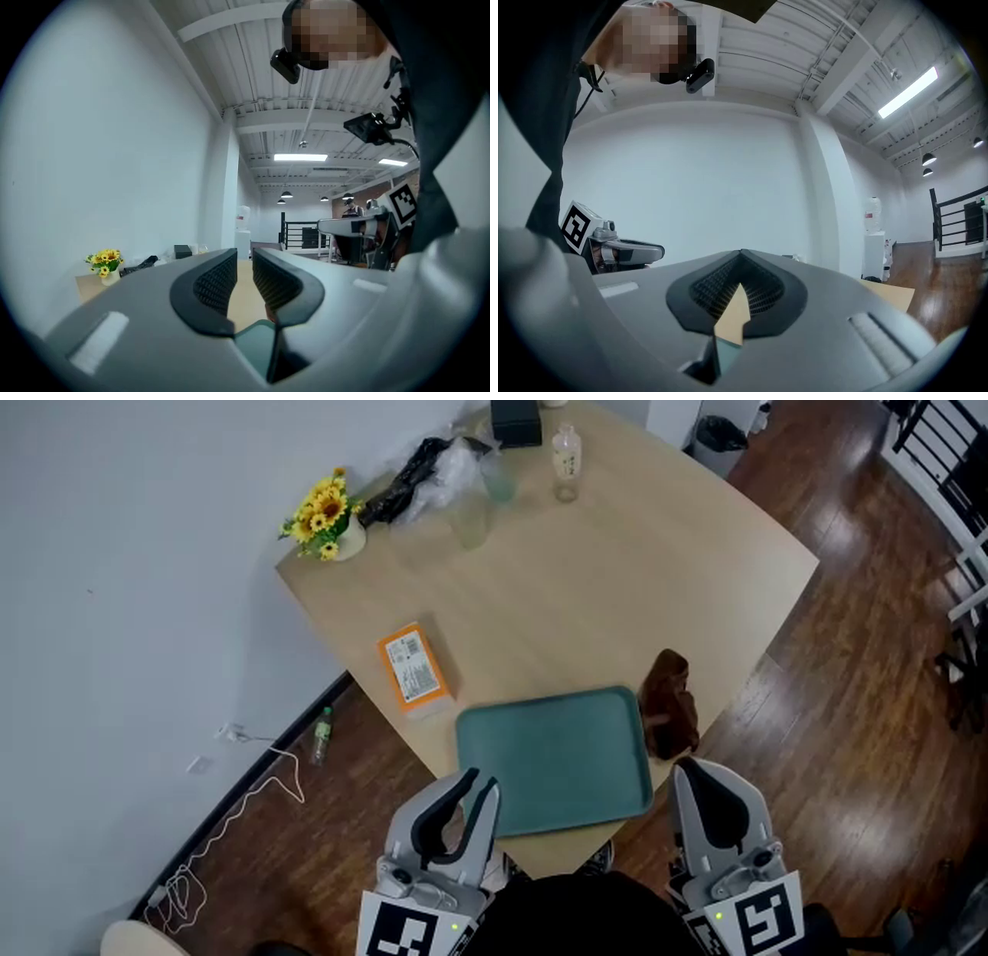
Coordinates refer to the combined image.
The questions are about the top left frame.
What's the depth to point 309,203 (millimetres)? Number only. 4642
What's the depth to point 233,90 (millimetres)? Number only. 1487
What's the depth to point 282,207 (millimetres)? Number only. 4847
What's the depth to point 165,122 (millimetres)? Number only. 788
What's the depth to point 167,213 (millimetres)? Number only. 875
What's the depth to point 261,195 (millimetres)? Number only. 5219
